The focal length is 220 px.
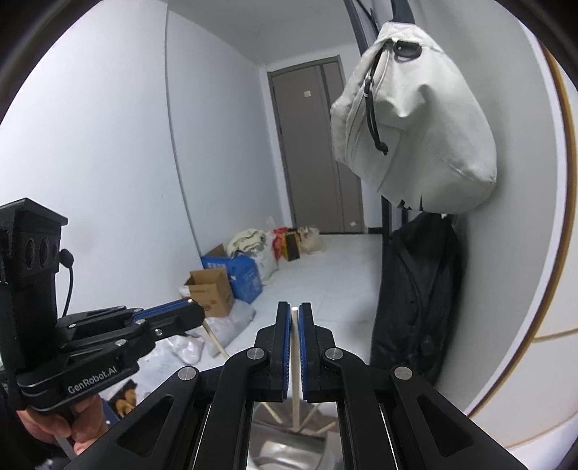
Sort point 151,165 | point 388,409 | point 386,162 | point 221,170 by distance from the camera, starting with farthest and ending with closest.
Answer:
1. point 221,170
2. point 151,165
3. point 386,162
4. point 388,409

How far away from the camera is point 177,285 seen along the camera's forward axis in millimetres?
1175

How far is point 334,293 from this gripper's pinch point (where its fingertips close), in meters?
1.35

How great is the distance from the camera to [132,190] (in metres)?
0.88

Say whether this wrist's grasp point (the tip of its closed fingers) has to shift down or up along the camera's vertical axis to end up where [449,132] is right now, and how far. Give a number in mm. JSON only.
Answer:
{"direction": "up", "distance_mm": 155}

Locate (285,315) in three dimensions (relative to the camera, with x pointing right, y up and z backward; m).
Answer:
(-0.005, -0.031, -0.107)

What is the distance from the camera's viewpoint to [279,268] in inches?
73.80

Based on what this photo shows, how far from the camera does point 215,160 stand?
146.8 cm

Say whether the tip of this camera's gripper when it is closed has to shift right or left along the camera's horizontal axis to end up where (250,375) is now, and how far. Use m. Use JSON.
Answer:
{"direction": "left", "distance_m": 0.018}

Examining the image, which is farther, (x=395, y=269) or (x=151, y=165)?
(x=151, y=165)

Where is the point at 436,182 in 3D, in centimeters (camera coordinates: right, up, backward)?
(16.4, 8.0, -21.2)

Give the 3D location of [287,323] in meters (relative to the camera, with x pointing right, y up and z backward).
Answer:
(-0.004, -0.034, -0.102)

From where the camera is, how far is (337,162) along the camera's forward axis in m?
2.15

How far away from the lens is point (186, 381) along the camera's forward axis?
6.1 centimetres

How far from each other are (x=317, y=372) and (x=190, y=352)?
1.19 meters

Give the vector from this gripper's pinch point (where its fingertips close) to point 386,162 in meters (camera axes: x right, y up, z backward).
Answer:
(0.107, 0.143, -0.107)

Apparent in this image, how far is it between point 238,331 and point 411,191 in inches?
45.59

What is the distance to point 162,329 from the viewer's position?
0.12 meters

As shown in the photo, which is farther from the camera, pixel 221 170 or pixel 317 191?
pixel 317 191

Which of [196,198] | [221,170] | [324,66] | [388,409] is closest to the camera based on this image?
[388,409]

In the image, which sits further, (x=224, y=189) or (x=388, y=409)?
(x=224, y=189)

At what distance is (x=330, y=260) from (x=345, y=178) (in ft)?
2.98

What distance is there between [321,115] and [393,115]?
2198 millimetres

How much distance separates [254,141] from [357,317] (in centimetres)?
175.8

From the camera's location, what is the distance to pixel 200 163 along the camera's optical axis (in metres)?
1.33

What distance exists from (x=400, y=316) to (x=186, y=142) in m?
1.47

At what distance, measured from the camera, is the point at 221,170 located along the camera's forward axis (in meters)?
1.54
